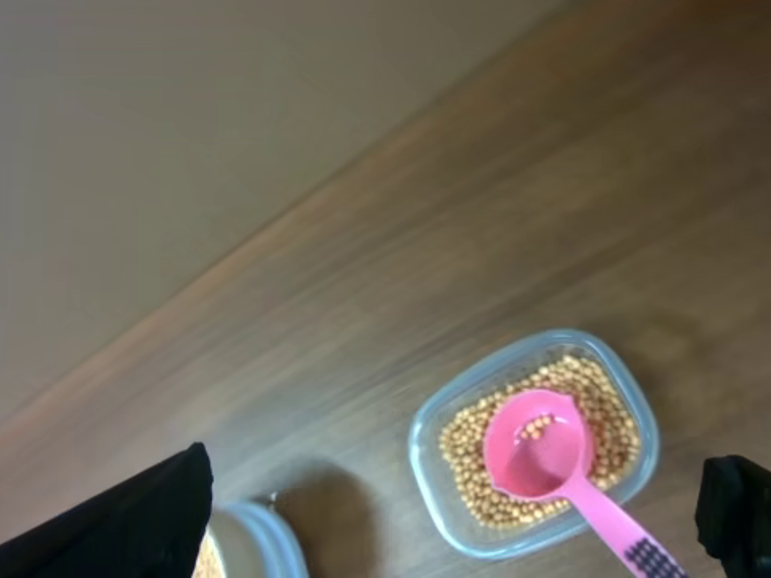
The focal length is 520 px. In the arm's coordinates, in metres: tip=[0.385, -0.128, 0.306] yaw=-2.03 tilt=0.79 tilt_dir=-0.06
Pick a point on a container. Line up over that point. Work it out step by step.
Container: at (513, 362)
Where the gripper would land: (621, 453)
Offset right in the picture ≈ -0.065 m
Offset up in the picture ≈ 0.061 m
Picture right, in the arm's axes = (cos(yaw), sin(yaw)) = (cos(-2.03), sin(-2.03)) = (-0.443, -0.896)
Picture up, in the arm's axes = (-sin(yaw), cos(yaw)) = (0.896, -0.443)
Move = offset right * picture right + offset up * picture up = -0.065 * (-0.443, -0.896) + 0.061 * (0.896, -0.443) = (0.083, 0.031) m
Target = tip + move = (0.385, -0.128) + (0.083, 0.031) = (0.468, -0.097) m
Distance to move = sqrt(0.083^2 + 0.031^2) = 0.089 m
Lined up before moving (within 0.02 m)? 0.089 >= 0.02, so no
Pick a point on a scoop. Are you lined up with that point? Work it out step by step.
Scoop: at (538, 466)
Where the gripper would land: (621, 453)
Offset right in the picture ≈ -0.057 m
Offset up in the picture ≈ -0.009 m
Picture right, in the arm's axes = (cos(yaw), sin(yaw)) = (cos(-2.03), sin(-2.03)) = (-0.443, -0.896)
Picture up, in the arm's axes = (-sin(yaw), cos(yaw)) = (0.896, -0.443)
Move = offset right * picture right + offset up * picture up = -0.057 * (-0.443, -0.896) + (-0.009) * (0.896, -0.443) = (0.017, 0.055) m
Target = tip + move = (0.385, -0.128) + (0.017, 0.055) = (0.402, -0.073) m
Distance to move = sqrt(0.017^2 + 0.055^2) = 0.058 m
Lined up (within 0.02 m)? 0.058 >= 0.02, so no
